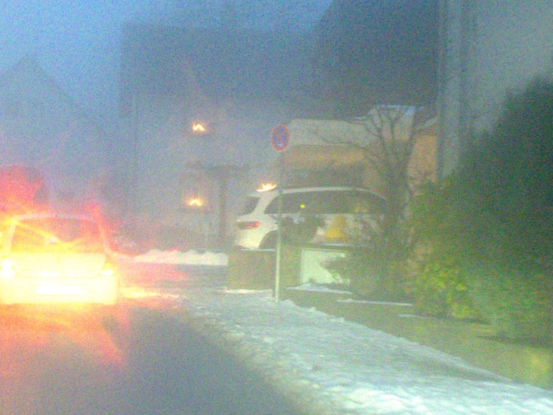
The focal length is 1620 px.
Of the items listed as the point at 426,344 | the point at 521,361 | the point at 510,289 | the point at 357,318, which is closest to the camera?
the point at 521,361

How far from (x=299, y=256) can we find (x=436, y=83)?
4.59 metres

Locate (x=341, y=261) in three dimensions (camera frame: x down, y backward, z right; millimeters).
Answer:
(830, -25263, 1007)

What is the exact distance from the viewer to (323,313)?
72.9 feet

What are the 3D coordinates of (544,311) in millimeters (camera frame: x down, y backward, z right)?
(937, -14632, 2417)

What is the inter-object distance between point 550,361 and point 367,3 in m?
20.6

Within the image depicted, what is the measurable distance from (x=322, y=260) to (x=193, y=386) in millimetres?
11557

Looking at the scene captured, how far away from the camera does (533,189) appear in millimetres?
14460

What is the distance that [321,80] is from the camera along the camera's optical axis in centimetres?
2450

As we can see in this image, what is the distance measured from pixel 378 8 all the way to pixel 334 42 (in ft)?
37.1

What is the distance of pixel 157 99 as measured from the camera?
5930 centimetres

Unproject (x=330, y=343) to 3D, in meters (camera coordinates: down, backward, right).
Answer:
(1.45, -17.35, 0.58)

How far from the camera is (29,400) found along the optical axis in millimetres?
12790

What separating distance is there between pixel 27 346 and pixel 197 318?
278 cm

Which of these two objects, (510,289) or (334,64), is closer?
(510,289)

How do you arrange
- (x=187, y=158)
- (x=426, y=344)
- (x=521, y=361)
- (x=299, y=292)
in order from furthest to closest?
1. (x=187, y=158)
2. (x=299, y=292)
3. (x=426, y=344)
4. (x=521, y=361)

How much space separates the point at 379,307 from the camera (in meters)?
20.1

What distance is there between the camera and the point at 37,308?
19.6 m

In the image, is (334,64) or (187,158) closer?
(334,64)

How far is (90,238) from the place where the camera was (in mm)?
19932

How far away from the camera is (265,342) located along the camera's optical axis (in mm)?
17138

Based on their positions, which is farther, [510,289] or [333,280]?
[333,280]

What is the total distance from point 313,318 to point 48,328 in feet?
12.2
